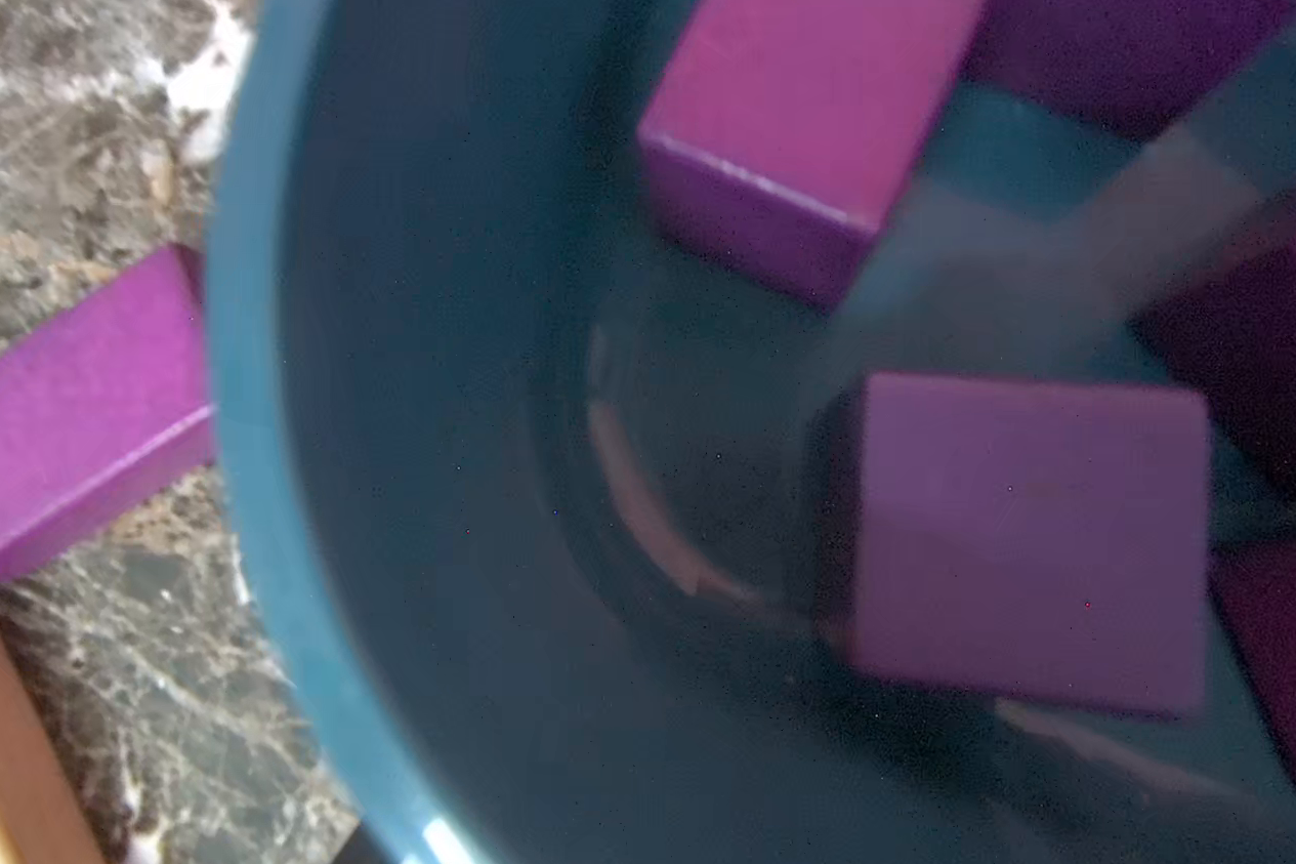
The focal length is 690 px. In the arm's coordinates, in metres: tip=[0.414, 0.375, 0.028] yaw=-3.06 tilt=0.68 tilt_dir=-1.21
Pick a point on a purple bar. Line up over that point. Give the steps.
Purple bar: at (64, 416)
Where the gripper would land: (603, 791)
Gap right in the picture: about -0.084 m
Gap up in the picture: about 0.051 m
Picture right, in the arm's axes = (cos(yaw), sin(yaw)) = (cos(-3.06), sin(-3.06)) = (-0.997, -0.082)
Picture up, in the arm's axes = (-sin(yaw), cos(yaw)) = (0.082, -0.997)
Move = gap right * picture right + gap up * picture up = -0.084 * (-0.997, -0.082) + 0.051 * (0.082, -0.997) = (0.088, -0.044) m
Target = tip + move = (0.414, 0.375) + (0.088, -0.044) = (0.502, 0.331) m
Length of the move = sqrt(0.088^2 + (-0.044)^2) = 0.098 m
Lined up before the move (within 0.02 m)? 0.098 >= 0.02, so no
